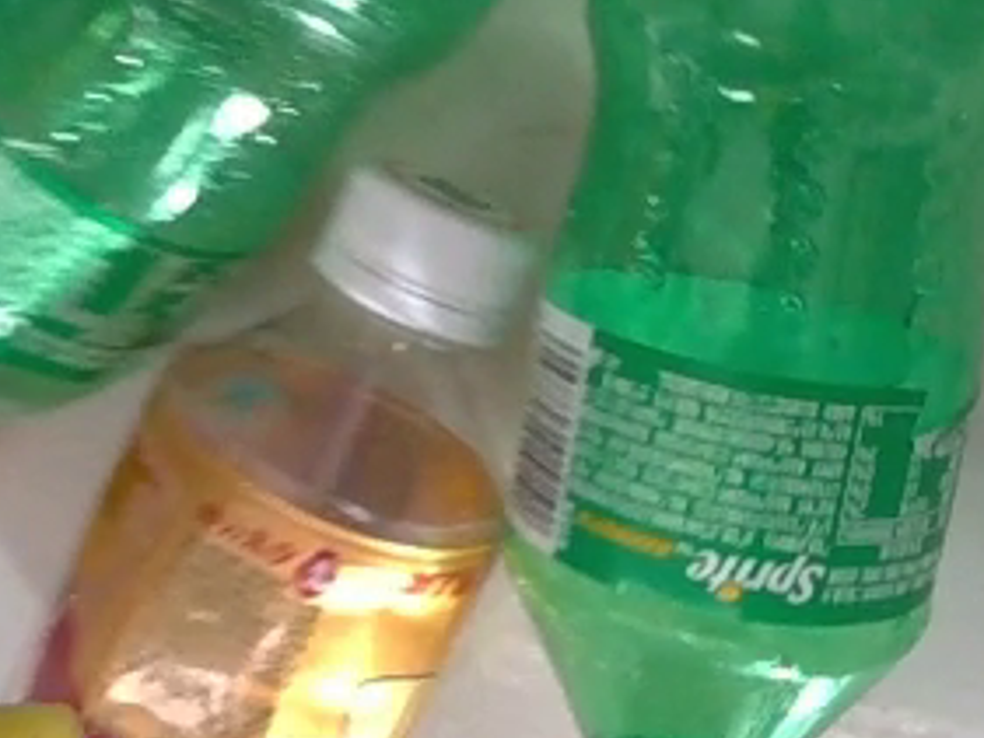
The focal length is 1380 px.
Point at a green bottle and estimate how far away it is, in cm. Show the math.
Position in the image: (775, 218)
Edge pixels: (538, 337), (970, 409)
Size in the image = sqrt((970 - 538)^2 + (409 - 337)^2) = 438 px
True size ≈ 5.6 cm
Depth = focal length * true size / size in the image = 1380 * 5.6 / 438 = 17.6 cm
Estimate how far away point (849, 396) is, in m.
0.165
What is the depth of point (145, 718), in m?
0.187
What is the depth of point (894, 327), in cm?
16.7
